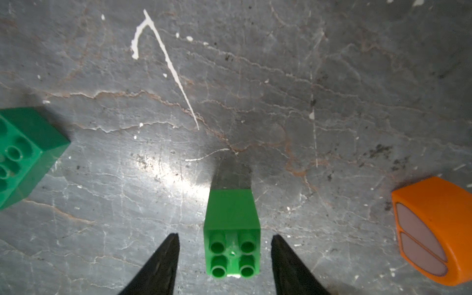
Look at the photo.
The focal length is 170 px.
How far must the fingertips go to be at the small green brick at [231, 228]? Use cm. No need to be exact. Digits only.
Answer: 1
